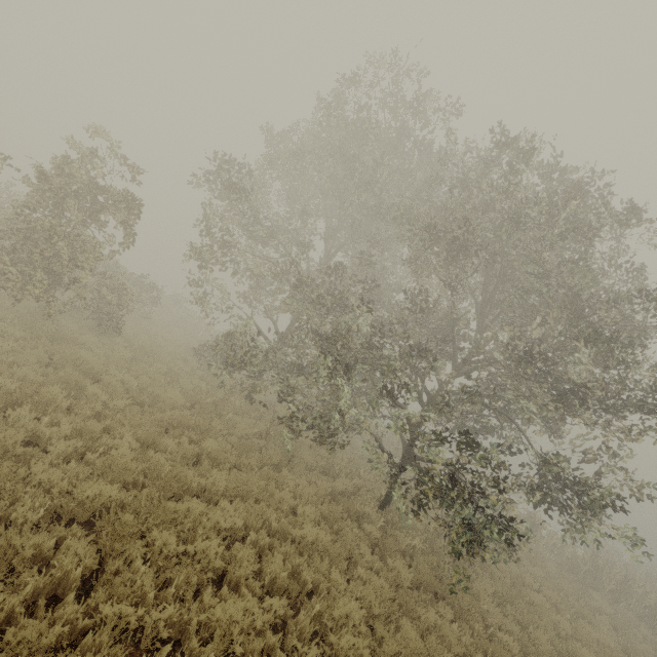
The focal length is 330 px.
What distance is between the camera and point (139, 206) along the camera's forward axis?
10.6m

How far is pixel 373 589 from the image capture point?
261 inches

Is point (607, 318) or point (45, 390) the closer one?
point (45, 390)

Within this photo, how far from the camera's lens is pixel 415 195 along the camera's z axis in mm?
12734

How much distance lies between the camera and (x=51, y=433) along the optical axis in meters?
6.14

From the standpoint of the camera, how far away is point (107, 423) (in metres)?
7.62

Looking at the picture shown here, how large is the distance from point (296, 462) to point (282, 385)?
8.89ft

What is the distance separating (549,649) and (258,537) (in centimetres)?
776

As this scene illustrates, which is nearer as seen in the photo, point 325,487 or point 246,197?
point 325,487

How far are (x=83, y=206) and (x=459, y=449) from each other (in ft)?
44.2

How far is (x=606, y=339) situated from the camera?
7.25 meters

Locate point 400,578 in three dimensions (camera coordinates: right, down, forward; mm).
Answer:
(1656, 5719, 7516)

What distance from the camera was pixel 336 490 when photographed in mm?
10367

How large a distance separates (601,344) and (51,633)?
398 inches

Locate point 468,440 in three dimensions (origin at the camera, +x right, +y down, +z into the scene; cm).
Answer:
(306, 246, 718)

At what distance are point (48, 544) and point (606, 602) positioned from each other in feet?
68.8

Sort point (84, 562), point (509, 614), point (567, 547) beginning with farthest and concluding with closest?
point (567, 547)
point (509, 614)
point (84, 562)

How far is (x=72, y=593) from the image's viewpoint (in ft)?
12.0

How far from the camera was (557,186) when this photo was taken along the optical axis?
9359 millimetres

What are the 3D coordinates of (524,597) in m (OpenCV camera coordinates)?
(6.20, 8.54, 10.41)

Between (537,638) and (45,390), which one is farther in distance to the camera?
(537,638)

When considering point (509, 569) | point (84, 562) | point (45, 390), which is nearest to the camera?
point (84, 562)

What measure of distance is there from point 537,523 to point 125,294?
25110 millimetres
